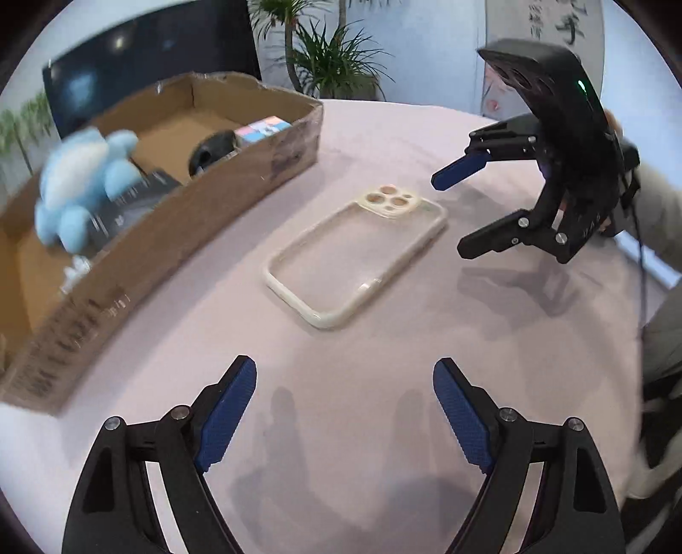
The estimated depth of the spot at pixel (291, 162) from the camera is 0.22 m.
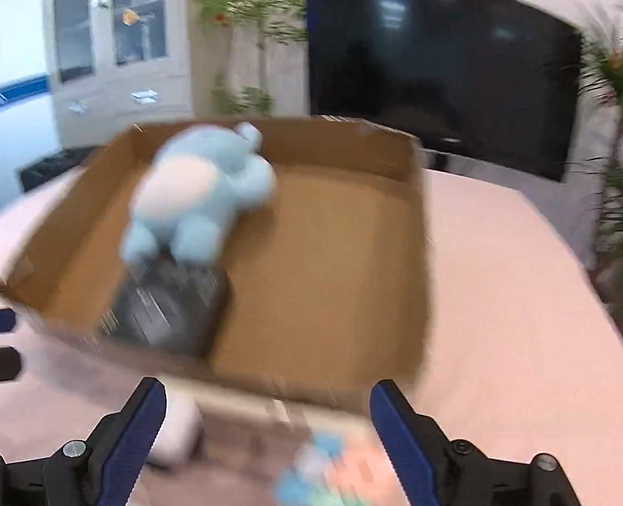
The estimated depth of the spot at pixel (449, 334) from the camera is 0.34 m.
